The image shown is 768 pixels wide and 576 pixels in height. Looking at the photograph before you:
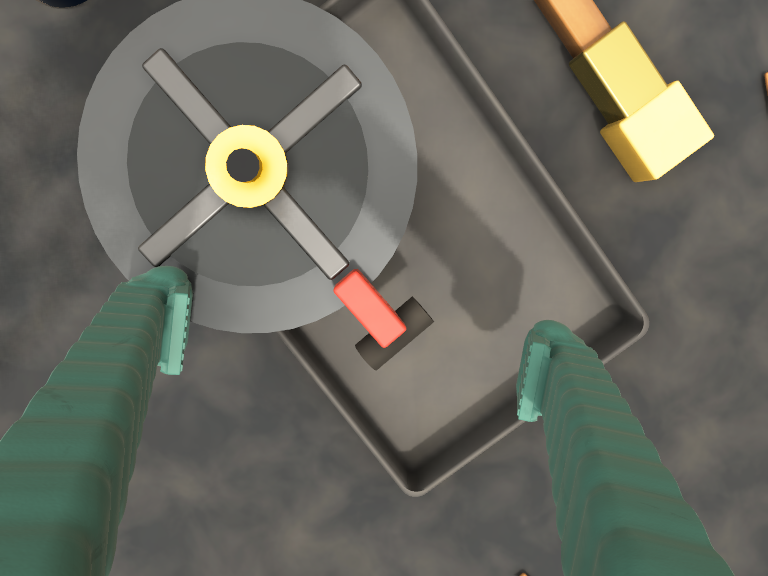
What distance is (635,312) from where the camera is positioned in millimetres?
344

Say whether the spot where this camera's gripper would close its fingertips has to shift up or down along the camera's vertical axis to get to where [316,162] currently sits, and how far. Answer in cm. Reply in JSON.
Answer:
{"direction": "up", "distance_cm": 8.9}

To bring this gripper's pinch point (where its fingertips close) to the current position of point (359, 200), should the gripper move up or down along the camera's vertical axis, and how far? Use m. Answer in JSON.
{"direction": "up", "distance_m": 0.071}

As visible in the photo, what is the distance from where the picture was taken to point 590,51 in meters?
0.33

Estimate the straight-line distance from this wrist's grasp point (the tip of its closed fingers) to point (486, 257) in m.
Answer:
0.11

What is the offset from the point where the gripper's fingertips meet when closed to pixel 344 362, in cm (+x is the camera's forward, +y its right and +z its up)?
(6.9, -1.2, -2.1)

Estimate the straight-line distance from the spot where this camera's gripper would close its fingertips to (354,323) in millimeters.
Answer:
66

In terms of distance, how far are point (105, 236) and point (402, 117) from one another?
16.2 cm

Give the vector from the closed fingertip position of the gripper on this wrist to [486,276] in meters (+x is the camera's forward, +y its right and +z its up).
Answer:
(0.064, 0.078, 0.034)

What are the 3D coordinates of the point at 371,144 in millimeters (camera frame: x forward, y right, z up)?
(292, -6, 72)

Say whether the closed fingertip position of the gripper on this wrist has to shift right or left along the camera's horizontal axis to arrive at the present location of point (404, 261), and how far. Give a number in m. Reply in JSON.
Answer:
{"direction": "right", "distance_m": 0.026}

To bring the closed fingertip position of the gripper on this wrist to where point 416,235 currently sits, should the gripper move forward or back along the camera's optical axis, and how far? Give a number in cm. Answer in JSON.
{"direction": "forward", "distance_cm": 6.0}

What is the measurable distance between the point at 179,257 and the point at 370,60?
0.452 feet

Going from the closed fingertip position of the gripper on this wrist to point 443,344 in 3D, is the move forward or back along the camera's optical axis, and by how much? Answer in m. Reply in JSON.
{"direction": "forward", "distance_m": 0.069}

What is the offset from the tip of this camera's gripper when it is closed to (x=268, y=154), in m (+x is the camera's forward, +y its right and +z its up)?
(-0.018, -0.043, 0.092)

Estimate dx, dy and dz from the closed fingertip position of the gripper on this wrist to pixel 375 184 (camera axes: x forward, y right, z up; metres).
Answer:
(-0.007, 0.009, 0.079)

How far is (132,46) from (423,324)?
19.8 centimetres

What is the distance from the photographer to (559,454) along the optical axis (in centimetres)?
18.3

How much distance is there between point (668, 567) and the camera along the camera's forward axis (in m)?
0.10

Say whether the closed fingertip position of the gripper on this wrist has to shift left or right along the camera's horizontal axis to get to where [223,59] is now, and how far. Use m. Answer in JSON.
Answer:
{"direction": "left", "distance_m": 0.065}
